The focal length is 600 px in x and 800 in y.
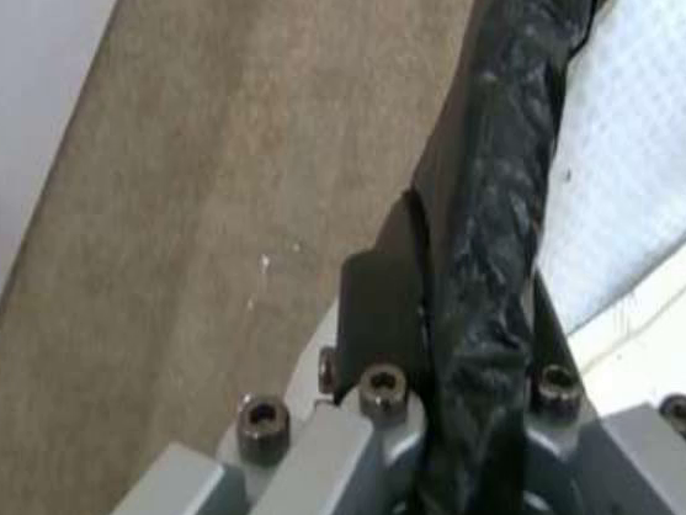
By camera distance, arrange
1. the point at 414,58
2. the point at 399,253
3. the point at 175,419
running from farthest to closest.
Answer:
the point at 414,58 > the point at 175,419 > the point at 399,253

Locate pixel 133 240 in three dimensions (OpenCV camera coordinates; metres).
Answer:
(-0.182, -0.011, 0.536)

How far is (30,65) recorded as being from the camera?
49.7 cm

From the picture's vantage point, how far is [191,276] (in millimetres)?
526

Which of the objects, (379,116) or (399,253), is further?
(379,116)

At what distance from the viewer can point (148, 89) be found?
59.2cm

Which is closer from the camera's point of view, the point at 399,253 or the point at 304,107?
the point at 399,253

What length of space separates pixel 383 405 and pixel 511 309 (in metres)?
0.024

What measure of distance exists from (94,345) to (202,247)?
0.348 ft

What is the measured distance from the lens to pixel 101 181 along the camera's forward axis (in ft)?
1.820

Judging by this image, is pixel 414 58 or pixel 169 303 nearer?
pixel 169 303

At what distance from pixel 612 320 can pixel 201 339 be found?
0.398 m

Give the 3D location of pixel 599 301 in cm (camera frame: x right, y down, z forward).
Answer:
(7.1, 0.9, 16.2)

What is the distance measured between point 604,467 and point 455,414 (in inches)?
0.87

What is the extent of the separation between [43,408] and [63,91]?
21.3cm

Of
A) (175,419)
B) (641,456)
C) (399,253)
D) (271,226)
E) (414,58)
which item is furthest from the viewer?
(414,58)

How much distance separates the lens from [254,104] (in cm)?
59.1

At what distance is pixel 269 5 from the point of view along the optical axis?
0.637 meters

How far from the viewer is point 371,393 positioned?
95mm

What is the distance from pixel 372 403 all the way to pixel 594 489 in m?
0.034

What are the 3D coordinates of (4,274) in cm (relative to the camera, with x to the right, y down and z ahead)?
(-28.0, 1.0, 51.2)

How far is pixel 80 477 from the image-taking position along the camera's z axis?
0.469 m

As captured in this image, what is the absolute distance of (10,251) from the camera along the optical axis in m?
0.515
